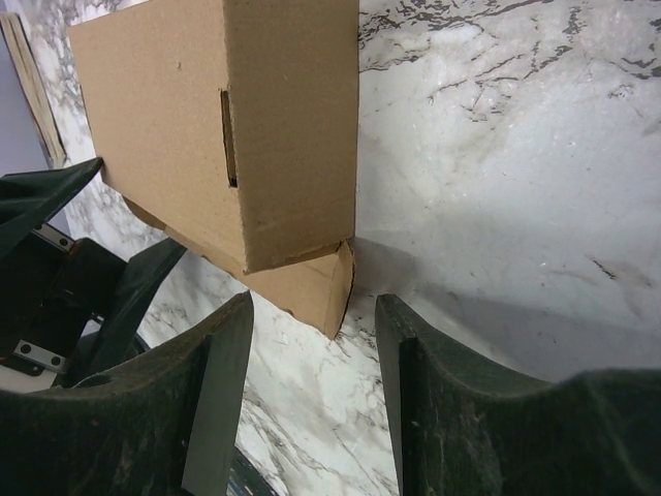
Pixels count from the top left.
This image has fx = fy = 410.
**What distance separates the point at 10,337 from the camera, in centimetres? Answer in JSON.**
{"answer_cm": 24.6}

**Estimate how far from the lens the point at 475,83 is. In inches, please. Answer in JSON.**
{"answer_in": 4.7}

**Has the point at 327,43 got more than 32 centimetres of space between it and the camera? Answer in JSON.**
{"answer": false}

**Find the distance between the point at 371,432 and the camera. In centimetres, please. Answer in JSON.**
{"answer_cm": 20.6}

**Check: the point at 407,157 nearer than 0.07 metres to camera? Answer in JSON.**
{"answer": false}

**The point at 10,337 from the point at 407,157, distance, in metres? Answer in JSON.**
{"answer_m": 0.260}

